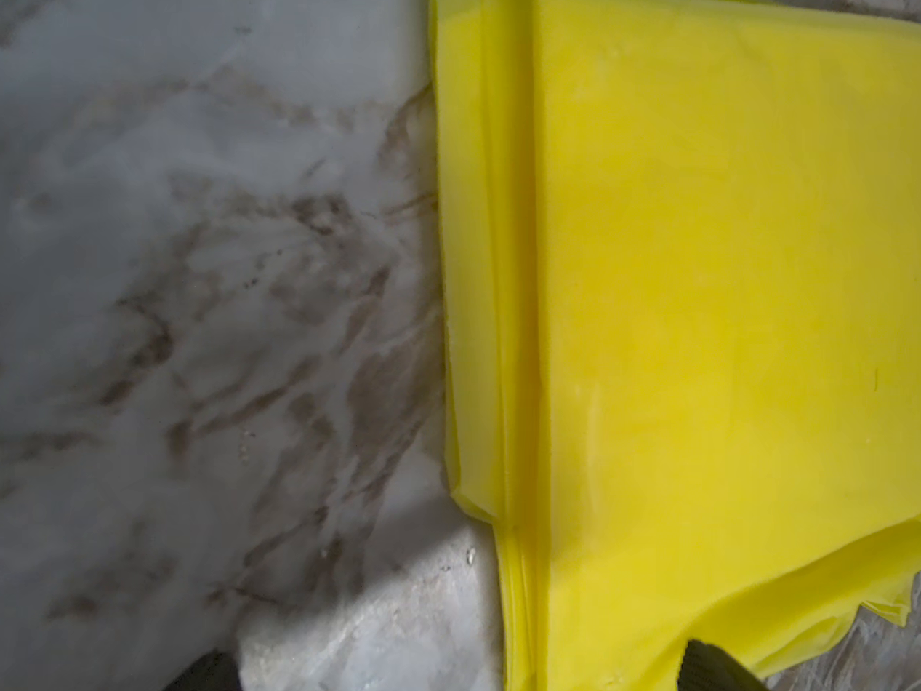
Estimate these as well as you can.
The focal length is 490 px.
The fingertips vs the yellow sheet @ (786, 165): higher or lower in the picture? lower
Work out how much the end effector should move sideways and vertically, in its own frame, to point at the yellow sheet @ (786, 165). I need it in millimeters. 82 right, then 80 up
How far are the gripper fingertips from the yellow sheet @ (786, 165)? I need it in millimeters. 136
